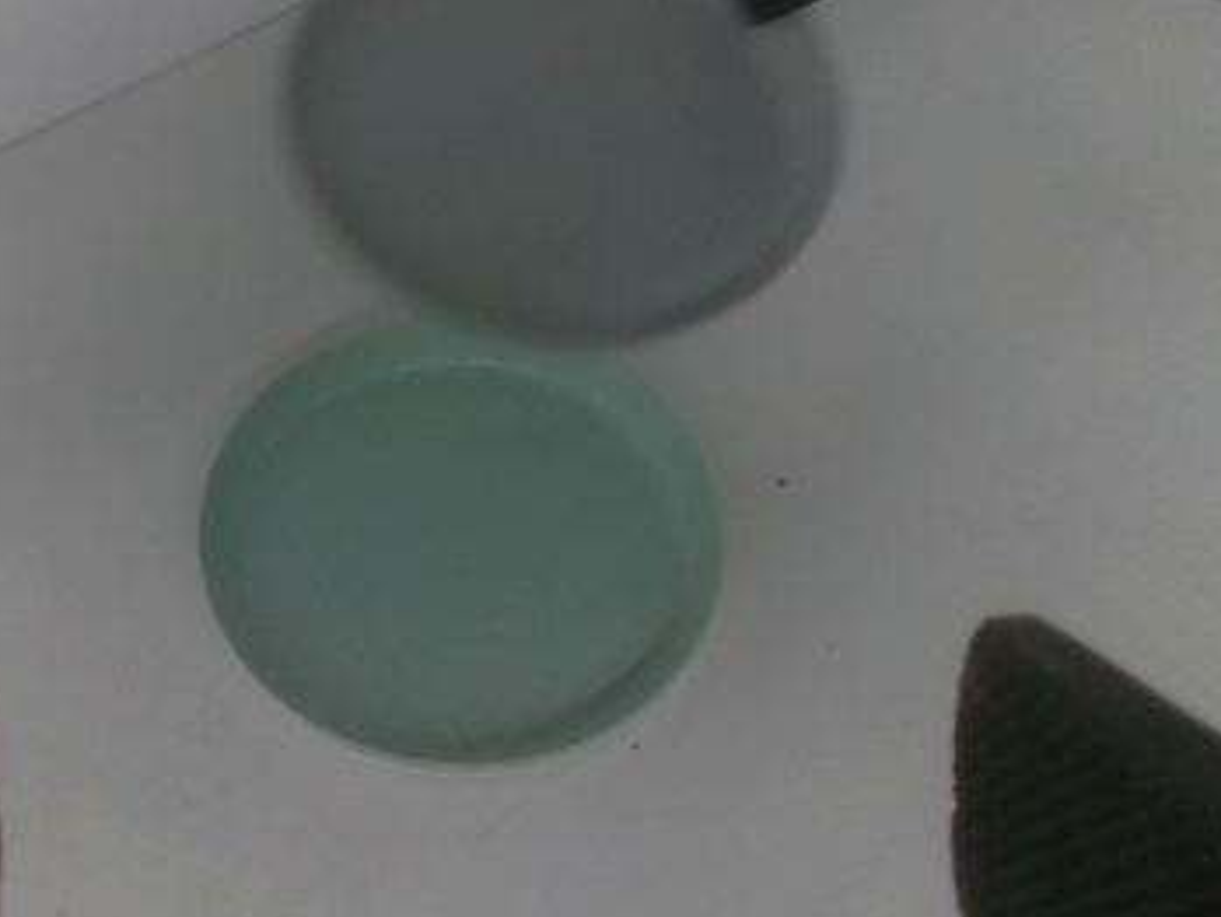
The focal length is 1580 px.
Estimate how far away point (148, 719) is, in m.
0.546
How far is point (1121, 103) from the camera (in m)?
0.718
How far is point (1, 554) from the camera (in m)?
0.592
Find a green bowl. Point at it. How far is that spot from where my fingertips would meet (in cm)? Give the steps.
Where the fingertips would meet: pixel (471, 756), depth ~ 11.9 cm
Green bowl: pixel (463, 533), depth ~ 59.3 cm
Ahead = object depth - fingertip depth = 59.3 - 11.9 = 47.4 cm
Right of the fingertips ~ 1.3 cm
Down from the fingertips ~ 4.0 cm
Straight-line distance = sqrt(ahead**2 + right**2 + down**2) = sqrt(47.4**2 + 1.3**2 + 4.0**2) = 47.6 cm
